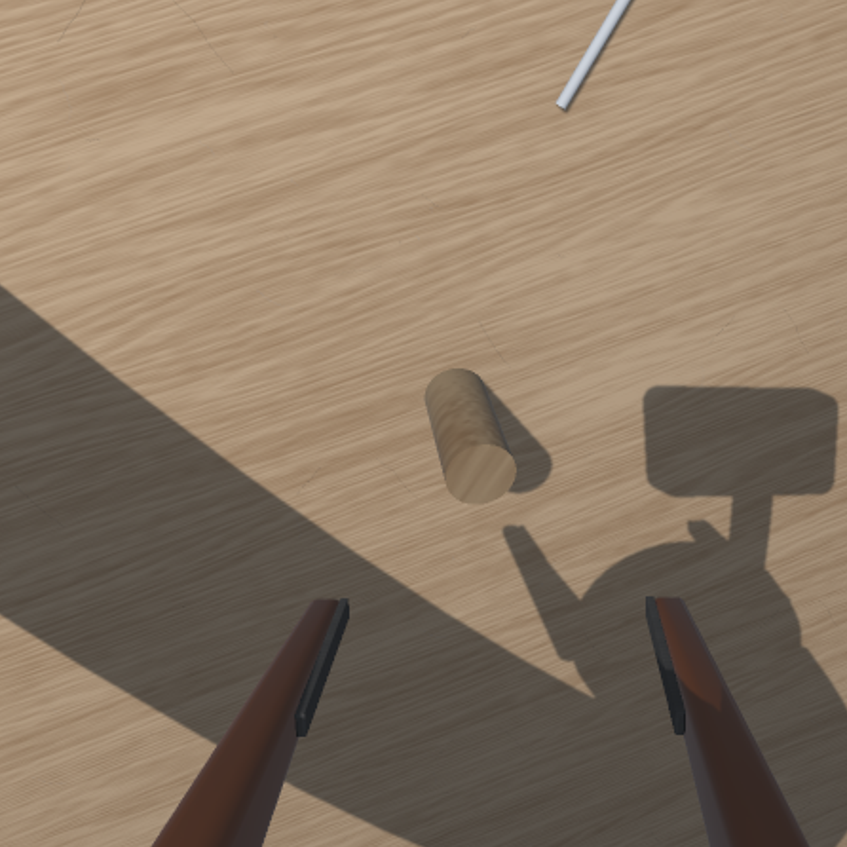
* **Image-frame vertical shift to point the gripper at point column 540, row 219:** up
* **jaw tips to the cylinder forward along the gripper's axis:** 4in
* **fingers to point column 534, row 430 forward along the gripper's axis:** 6in
* **the cylinder left or right of hand:** left
* **point column 540, row 219 lateral side relative to the gripper:** right
